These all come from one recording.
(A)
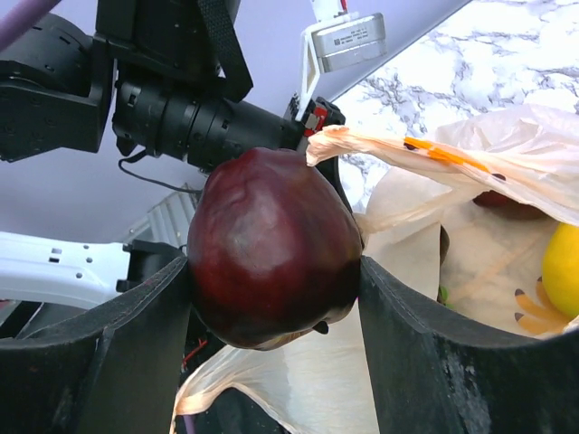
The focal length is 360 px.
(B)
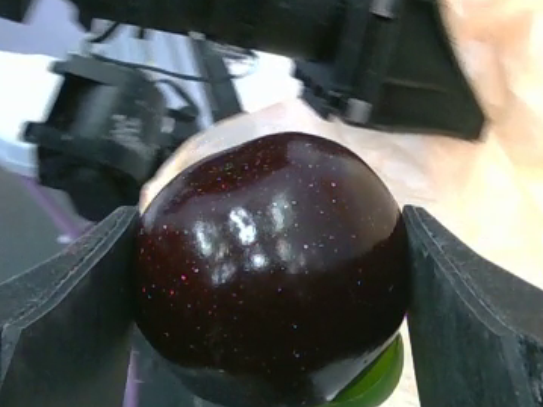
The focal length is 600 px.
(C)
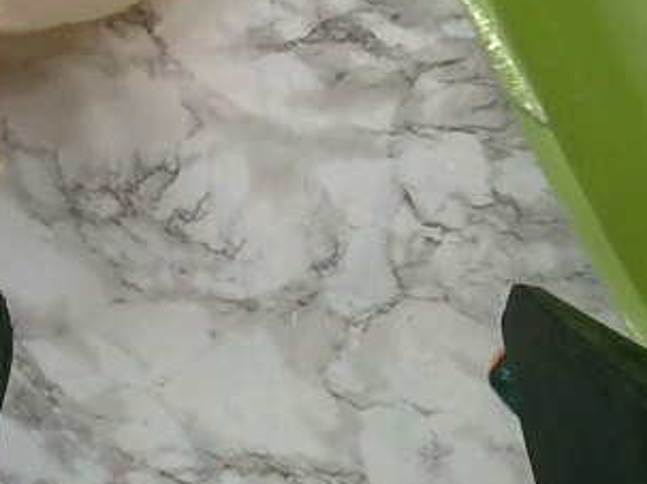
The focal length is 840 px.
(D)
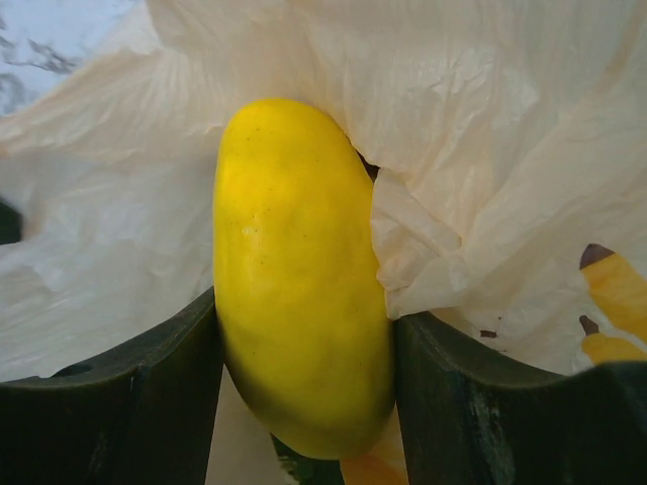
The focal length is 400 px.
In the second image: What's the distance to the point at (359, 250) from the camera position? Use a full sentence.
From the look of it, the point at (359, 250) is 0.119 m from the camera.
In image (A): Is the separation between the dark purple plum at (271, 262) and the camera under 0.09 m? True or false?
false
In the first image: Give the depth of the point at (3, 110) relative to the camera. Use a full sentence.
The image puts the point at (3, 110) at a depth of 0.191 m.
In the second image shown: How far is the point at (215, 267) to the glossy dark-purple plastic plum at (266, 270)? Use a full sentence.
The actual distance between the point at (215, 267) and the glossy dark-purple plastic plum at (266, 270) is close to 0.010 m.
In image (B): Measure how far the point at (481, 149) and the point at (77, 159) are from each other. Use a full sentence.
The distance separating the point at (481, 149) and the point at (77, 159) is roughly 0.226 m.
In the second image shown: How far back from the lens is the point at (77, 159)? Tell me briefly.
The depth of the point at (77, 159) is 0.346 m.
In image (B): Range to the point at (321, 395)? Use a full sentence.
The point at (321, 395) lies at roughly 0.125 m from the camera.
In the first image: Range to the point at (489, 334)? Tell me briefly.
The point at (489, 334) sits 0.068 m from the camera.
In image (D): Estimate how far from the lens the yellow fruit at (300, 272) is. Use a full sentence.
From the look of it, the yellow fruit at (300, 272) is 0.108 m from the camera.
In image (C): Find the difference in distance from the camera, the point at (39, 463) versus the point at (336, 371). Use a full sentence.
Subtracting the depth of the point at (336, 371) from that of the point at (39, 463) gives 0.115 m.
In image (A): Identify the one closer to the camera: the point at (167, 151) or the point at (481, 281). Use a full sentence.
Comparing the point at (167, 151) and the point at (481, 281), the smaller distance from the camera belongs to the point at (167, 151).
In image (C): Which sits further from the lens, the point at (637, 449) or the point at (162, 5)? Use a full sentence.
Looking at the point at (162, 5) and the point at (637, 449), the one further back is the point at (162, 5).
